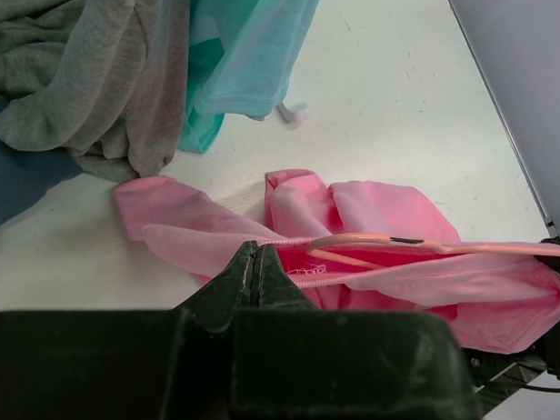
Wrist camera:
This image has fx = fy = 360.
Input: Is the spot at pixel <196, 137> nearer than 300 mm to the camera or not?
Output: no
Input: the depth at the spot at pixel <425, 185>? A rough figure will do. Reply in plain English.
Output: Depth: 576 mm.
Input: Which one is more distant from the lens: the spot at pixel <117, 45> or the spot at pixel <464, 328>? Reply in plain English.
Output: The spot at pixel <464, 328>.
Input: In the actual world, the spot at pixel <294, 305> is how far from the spot at pixel <196, 137>? A rough figure will do. Reply in plain English.
Output: Roughly 390 mm in a straight line.
